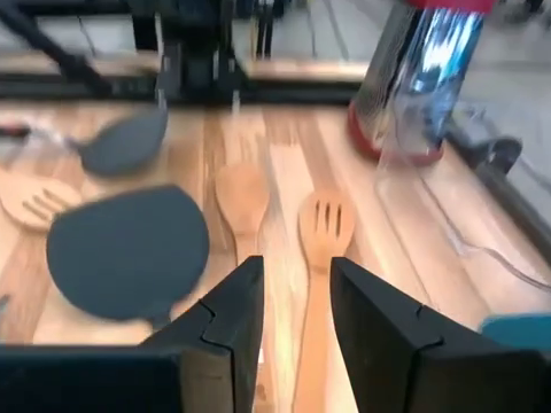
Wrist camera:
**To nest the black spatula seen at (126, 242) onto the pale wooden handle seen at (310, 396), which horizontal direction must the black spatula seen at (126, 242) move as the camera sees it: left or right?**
Right

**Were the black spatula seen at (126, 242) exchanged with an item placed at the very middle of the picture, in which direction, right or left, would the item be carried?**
Left

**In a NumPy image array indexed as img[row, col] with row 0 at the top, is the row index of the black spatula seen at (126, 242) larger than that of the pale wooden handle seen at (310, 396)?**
No

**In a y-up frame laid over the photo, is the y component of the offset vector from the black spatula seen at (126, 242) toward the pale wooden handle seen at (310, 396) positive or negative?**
Negative

